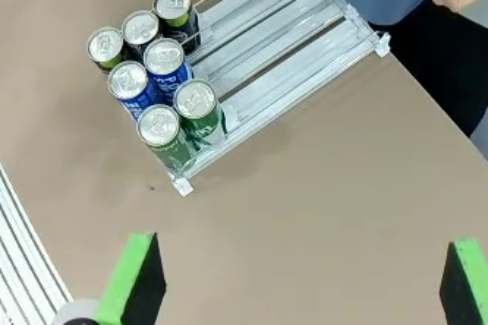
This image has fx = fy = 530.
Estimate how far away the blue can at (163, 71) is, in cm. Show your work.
Actual size ≈ 4.7 cm
Edges: (151, 77), (186, 62)
Size in the image = √((186 - 151)² + (77 - 62)²) = 38 px
Distance from the camera = focal length × actual size / size in the image = 530 × 4.7 / 38 = 65.6 cm
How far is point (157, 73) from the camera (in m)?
0.636
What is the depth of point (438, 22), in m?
0.909
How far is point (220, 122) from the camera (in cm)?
68.7
